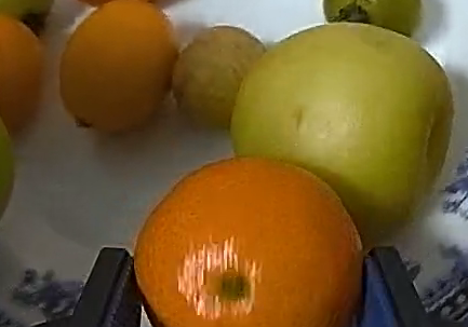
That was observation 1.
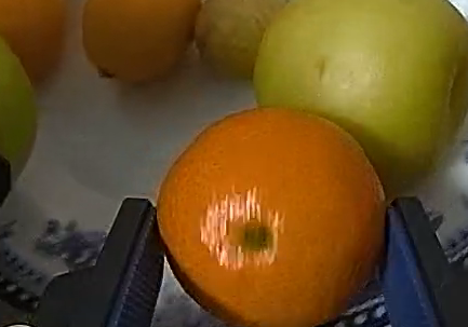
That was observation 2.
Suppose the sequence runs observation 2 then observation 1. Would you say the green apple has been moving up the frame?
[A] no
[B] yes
A
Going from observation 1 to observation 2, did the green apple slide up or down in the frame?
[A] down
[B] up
B
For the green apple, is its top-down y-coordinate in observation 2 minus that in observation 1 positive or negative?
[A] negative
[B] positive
A
